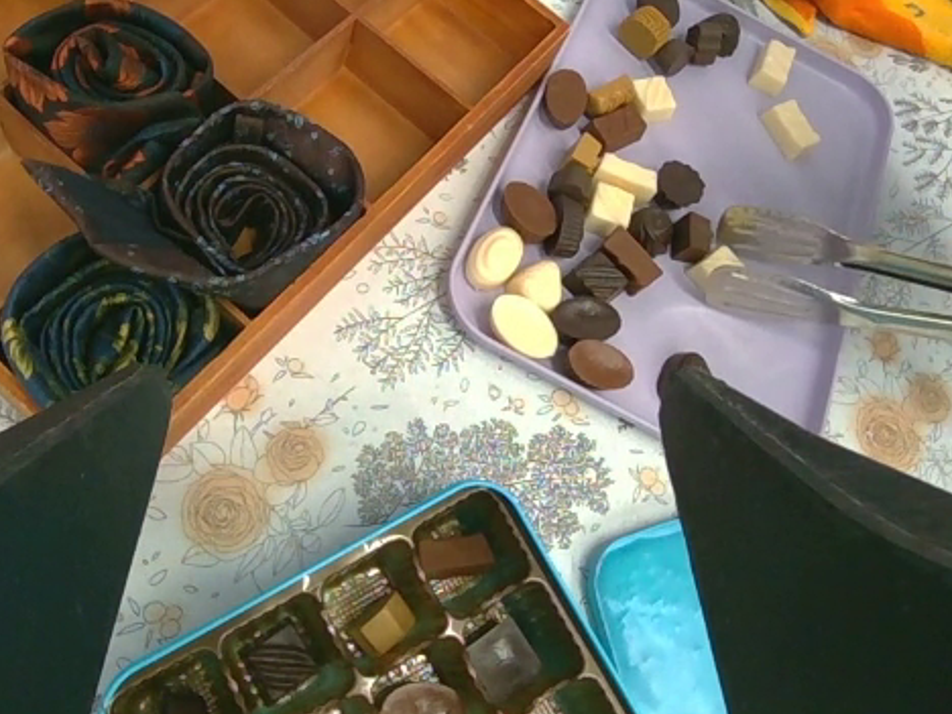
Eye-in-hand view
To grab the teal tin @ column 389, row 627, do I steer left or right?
left
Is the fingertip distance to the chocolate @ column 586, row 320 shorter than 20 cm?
no
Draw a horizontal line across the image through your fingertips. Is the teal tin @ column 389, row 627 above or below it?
below
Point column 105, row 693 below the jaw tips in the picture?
yes
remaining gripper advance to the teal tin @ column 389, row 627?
about 3.9 cm
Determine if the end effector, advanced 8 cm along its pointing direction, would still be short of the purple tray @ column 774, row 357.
yes
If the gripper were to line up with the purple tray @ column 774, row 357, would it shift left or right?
right
